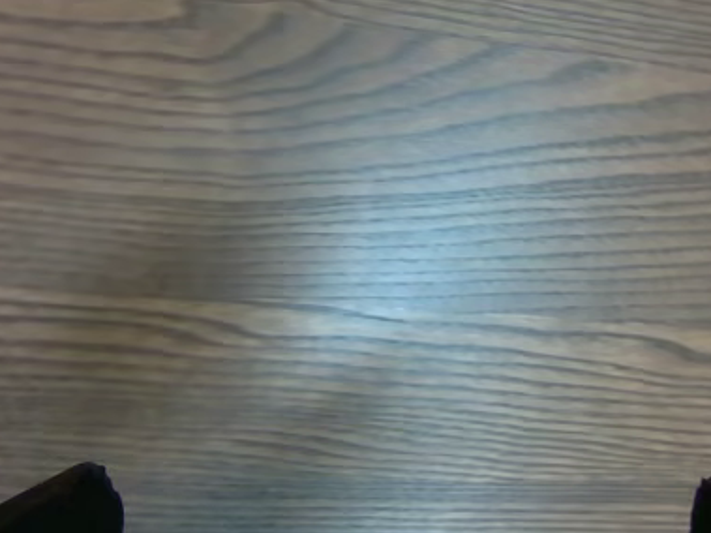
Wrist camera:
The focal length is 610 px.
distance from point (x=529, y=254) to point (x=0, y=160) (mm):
217
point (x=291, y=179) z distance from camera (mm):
257
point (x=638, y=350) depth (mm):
268
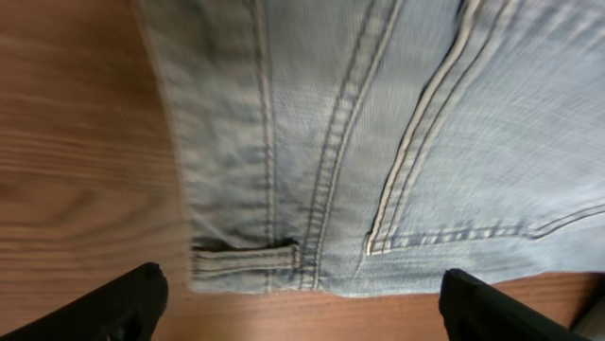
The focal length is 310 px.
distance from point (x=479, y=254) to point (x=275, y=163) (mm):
144
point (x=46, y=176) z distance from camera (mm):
139
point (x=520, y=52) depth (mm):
139
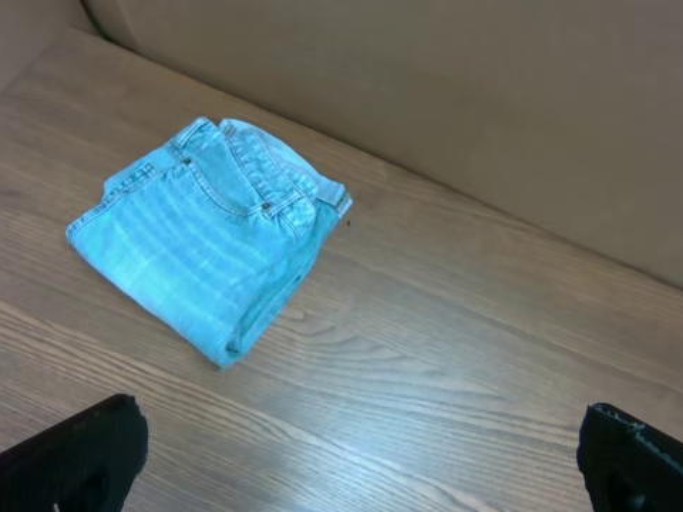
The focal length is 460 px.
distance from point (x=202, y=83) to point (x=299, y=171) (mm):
211
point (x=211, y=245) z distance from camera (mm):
522
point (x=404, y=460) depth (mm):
514
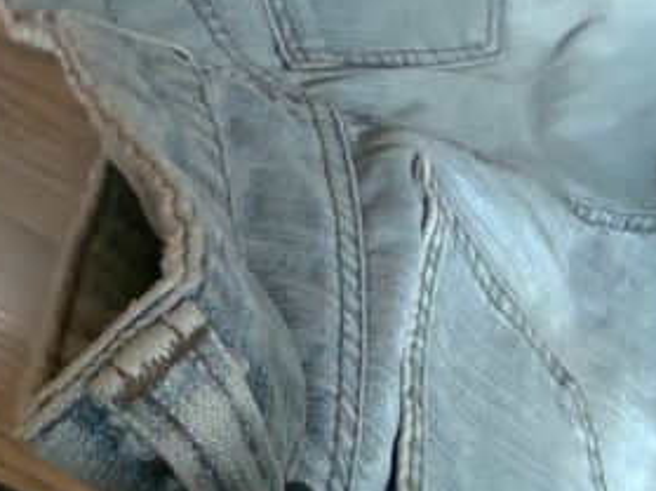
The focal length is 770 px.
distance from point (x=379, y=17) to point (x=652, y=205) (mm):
176
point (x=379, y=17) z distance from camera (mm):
354
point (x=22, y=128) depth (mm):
325
